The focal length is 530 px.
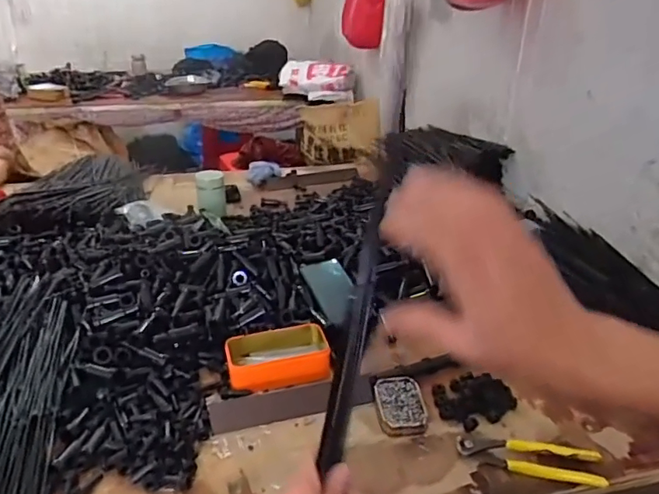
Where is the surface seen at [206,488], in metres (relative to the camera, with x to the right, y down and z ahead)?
(-0.140, 0.274, 0.599)

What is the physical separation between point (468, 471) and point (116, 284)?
582 millimetres

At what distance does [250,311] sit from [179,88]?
5.910 feet

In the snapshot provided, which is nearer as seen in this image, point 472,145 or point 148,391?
point 148,391

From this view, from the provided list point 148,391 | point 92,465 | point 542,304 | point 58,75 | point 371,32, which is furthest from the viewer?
point 58,75

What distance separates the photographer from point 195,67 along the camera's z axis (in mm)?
2604

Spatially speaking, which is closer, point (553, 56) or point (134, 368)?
point (134, 368)

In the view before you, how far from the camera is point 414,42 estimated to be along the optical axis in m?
1.671

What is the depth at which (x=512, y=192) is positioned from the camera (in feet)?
4.082

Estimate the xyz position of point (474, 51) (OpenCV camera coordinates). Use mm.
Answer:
(374, -504, 1364)

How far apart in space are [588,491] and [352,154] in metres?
1.638

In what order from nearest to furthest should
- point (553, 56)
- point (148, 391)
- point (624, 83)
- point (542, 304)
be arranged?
point (542, 304) < point (148, 391) < point (624, 83) < point (553, 56)

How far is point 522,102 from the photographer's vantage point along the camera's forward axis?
1.180 meters

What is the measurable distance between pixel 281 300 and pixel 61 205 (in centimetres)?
54.3

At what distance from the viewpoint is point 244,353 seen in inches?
30.08

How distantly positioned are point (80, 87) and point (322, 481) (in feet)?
7.694

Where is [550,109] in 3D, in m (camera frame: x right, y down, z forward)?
(0.456, -0.285, 1.090)

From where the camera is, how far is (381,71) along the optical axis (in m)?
1.915

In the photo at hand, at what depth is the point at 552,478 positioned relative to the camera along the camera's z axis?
23.81 inches

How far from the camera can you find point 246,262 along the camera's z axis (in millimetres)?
940

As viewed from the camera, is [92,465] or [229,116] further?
[229,116]

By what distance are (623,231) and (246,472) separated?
0.727 m

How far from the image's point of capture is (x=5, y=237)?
3.343ft
